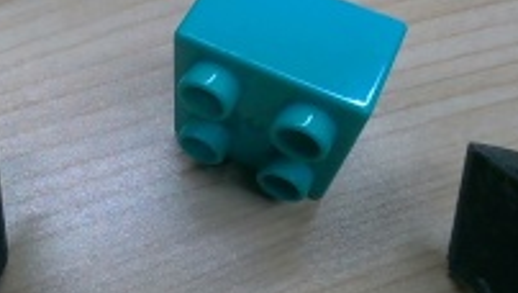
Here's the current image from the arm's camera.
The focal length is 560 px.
Which is closer to where the photo was taken from, pixel <98, 11> or the teal brick near <288, 93>? The teal brick near <288, 93>.
If you measured from the camera, would pixel <396, 101> or pixel <57, 230> be closer? Pixel <57, 230>.
Compare pixel <162, 191> with pixel <208, 60>: which one is closer to the camera? Pixel <208, 60>.
Looking at this photo, what's the depth of pixel <375, 24>? 9.0 cm.
Tell me how far into the scene pixel <344, 183> sits, measured from the camera. 11.3 cm.
